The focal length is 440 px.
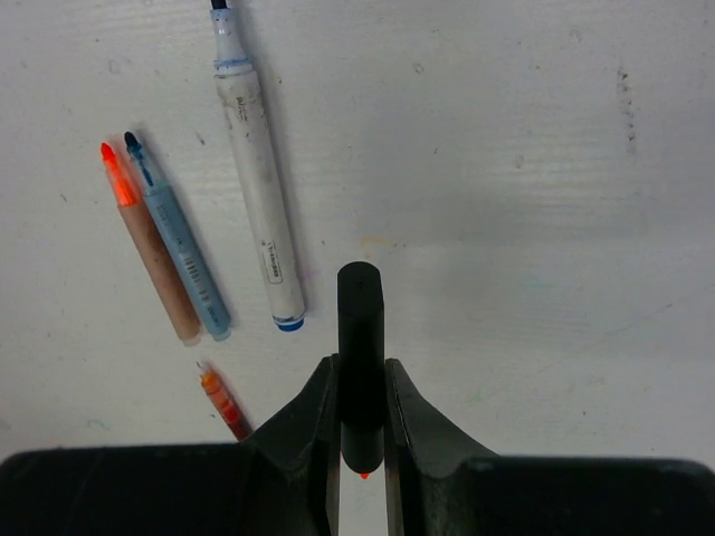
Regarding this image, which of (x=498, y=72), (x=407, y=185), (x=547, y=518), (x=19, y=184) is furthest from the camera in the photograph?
(x=19, y=184)

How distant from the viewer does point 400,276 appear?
7.65 inches

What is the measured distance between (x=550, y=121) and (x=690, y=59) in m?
0.042

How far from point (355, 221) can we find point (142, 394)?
0.636ft

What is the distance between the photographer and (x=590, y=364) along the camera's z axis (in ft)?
0.671

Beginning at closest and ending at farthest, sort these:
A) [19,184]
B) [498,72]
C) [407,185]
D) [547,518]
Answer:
[547,518] < [498,72] < [407,185] < [19,184]

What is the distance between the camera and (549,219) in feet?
0.553

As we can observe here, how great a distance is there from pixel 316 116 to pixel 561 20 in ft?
0.280

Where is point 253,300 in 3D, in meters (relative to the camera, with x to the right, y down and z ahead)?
(-0.056, 0.013, 0.217)

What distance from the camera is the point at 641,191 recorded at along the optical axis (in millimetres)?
157

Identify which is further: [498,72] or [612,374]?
[612,374]

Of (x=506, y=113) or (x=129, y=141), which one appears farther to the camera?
(x=129, y=141)

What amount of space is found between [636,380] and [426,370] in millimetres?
99

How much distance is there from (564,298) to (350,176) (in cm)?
10.4

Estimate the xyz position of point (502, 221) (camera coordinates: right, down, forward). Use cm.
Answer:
(5.3, -2.1, 17.2)

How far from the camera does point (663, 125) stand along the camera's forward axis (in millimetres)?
144

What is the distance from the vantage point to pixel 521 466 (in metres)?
0.032

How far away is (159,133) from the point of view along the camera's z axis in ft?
0.575

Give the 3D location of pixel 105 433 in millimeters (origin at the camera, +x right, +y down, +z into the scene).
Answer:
(-187, 114, 311)

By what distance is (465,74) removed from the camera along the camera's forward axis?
14.5 cm

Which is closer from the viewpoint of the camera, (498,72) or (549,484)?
(549,484)

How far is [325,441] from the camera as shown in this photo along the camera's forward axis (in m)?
0.077

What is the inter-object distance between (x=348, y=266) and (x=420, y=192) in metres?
0.063
